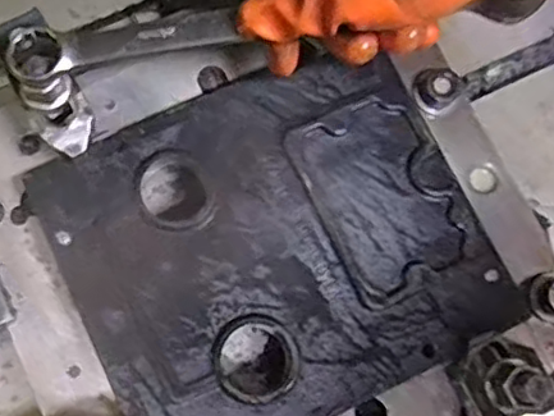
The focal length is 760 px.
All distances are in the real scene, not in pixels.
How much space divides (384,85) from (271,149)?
84 millimetres

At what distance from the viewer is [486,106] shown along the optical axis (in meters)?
0.557

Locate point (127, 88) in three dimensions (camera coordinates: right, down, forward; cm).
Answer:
(-10.1, -8.0, 50.1)

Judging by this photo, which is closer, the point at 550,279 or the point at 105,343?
the point at 105,343

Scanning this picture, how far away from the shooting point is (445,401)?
492mm

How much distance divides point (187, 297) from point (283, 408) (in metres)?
0.087

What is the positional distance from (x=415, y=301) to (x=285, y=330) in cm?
8.2

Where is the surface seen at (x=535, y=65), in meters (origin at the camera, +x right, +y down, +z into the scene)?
(0.187, -0.105, 0.585)

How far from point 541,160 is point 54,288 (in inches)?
13.69

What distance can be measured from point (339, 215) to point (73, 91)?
183mm

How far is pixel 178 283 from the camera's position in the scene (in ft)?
1.530

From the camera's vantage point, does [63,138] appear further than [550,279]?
No

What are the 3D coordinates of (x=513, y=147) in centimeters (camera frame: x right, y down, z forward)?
(16.3, -4.2, 55.6)

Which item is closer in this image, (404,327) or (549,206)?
(404,327)

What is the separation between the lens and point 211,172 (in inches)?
18.88

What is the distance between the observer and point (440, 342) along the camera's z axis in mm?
480

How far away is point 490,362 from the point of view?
46.7 centimetres

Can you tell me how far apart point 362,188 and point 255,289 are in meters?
0.093

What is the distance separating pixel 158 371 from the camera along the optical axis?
0.455 metres

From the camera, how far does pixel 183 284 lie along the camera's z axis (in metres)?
0.466

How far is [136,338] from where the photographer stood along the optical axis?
458 mm
